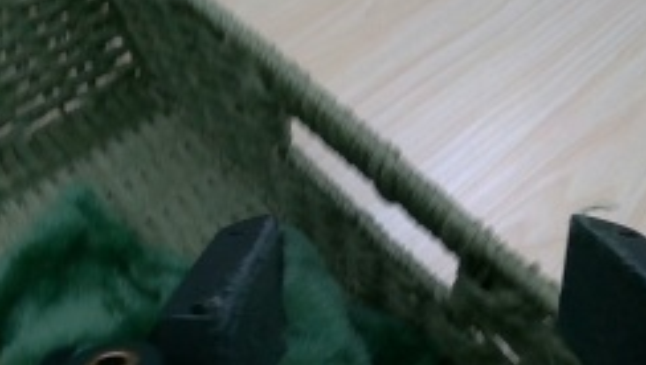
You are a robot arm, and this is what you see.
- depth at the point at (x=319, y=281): 19.3 cm.
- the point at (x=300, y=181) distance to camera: 23.1 cm.
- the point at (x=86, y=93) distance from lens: 32.5 cm.
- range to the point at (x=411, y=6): 37.3 cm.
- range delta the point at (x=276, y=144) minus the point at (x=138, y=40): -7.2 cm.
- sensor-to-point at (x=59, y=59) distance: 30.5 cm.
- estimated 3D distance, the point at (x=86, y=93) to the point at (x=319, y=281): 20.0 cm.
